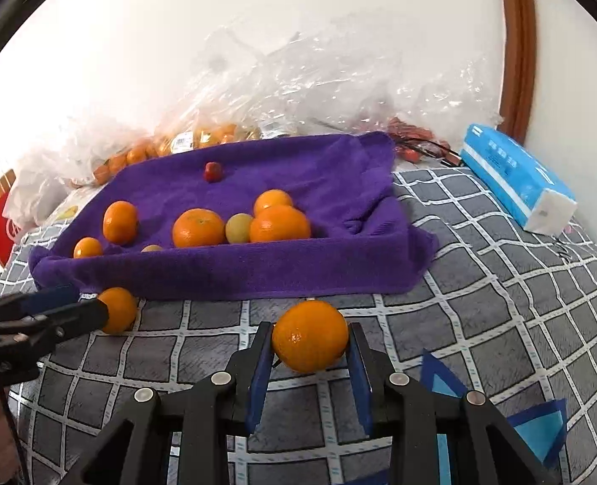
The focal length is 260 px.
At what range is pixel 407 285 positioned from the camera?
15.6 cm

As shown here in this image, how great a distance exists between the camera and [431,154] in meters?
0.314

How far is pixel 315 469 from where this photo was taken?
80 mm

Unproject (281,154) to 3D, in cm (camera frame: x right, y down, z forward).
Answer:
(-2.2, -10.8, 30.7)

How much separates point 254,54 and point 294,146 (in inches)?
8.25

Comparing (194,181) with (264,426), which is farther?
(194,181)

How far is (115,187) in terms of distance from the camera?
0.921ft

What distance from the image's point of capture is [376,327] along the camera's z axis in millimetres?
140

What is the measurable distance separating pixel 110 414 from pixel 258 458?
0.093 m

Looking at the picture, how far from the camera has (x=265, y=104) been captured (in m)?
0.355

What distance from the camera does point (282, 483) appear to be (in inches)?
2.97

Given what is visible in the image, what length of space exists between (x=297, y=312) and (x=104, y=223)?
212mm

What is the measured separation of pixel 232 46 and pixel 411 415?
45.7 centimetres

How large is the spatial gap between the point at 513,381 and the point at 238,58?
0.504 meters

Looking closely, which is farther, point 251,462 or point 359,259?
point 359,259

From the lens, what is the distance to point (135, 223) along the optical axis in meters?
0.217

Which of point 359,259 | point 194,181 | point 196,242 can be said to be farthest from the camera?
point 194,181

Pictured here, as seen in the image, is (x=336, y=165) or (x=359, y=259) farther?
(x=336, y=165)

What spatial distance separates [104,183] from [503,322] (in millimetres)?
588

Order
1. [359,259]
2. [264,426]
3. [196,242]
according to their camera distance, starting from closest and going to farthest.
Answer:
[264,426]
[359,259]
[196,242]

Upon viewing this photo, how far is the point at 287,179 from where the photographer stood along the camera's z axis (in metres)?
0.277

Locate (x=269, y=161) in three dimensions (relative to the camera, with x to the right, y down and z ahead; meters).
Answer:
(-0.036, -0.100, 0.309)

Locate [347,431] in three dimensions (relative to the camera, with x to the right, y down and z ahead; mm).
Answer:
(22, 86, 94)
